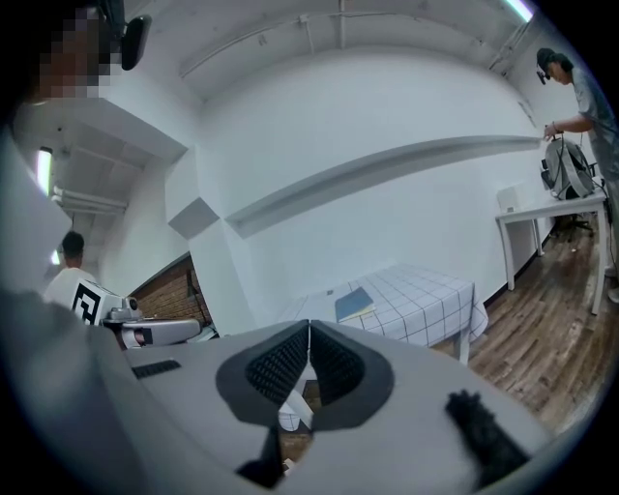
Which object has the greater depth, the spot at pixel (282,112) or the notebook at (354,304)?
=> the spot at pixel (282,112)
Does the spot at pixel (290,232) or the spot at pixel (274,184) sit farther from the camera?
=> the spot at pixel (290,232)
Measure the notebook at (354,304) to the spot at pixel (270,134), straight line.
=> 46.5 inches
